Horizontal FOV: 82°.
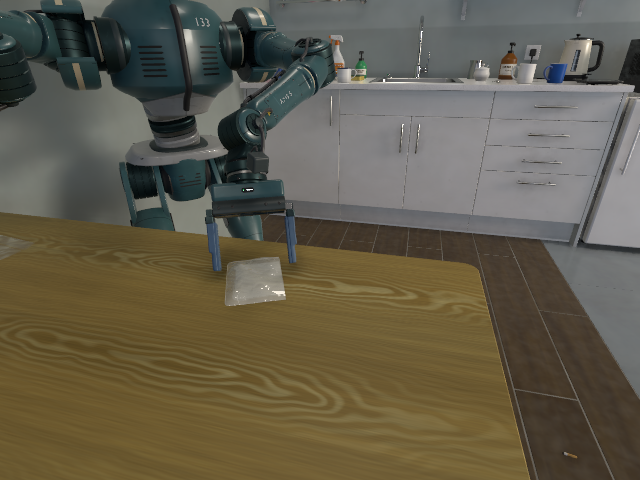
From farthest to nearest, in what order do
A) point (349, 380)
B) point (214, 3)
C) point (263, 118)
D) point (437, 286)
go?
point (214, 3) → point (263, 118) → point (437, 286) → point (349, 380)

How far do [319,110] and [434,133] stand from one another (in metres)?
0.70

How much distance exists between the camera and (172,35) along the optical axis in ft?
2.67

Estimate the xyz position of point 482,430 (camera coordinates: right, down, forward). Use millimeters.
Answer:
(148, 174, 336)

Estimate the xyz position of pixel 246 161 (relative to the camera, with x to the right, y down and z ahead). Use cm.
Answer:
(-11.1, -11.9, 55.8)

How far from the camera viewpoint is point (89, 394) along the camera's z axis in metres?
0.38

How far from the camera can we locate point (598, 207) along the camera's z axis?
6.864ft

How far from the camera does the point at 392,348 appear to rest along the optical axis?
431 mm

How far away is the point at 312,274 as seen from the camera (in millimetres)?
579

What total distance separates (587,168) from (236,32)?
2.03 meters

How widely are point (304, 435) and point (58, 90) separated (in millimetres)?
1319

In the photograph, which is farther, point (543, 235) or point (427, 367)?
point (543, 235)

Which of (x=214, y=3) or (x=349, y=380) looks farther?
(x=214, y=3)

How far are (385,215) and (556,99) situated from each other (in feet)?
3.75

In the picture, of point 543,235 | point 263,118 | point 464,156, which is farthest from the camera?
point 543,235

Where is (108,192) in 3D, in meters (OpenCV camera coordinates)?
(-0.796, -0.179, 1.388)

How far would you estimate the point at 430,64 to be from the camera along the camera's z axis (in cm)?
251.9

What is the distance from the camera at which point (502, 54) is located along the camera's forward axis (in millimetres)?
2394

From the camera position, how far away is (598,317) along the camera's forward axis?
5.395 feet

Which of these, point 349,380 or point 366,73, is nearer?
point 349,380

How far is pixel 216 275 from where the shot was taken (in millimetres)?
579

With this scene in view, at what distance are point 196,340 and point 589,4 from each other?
2890 millimetres

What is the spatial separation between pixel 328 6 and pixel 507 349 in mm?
2388
